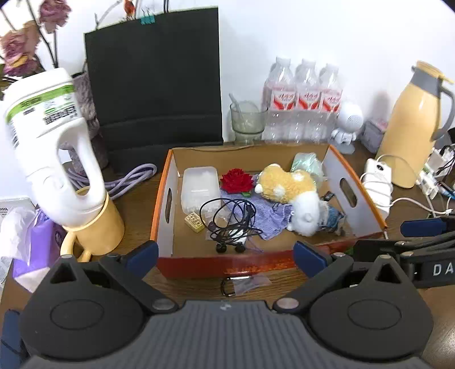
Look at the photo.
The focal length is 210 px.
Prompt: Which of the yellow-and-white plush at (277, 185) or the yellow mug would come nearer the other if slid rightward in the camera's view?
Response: The yellow mug.

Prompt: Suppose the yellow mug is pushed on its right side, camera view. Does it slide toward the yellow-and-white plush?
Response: No.

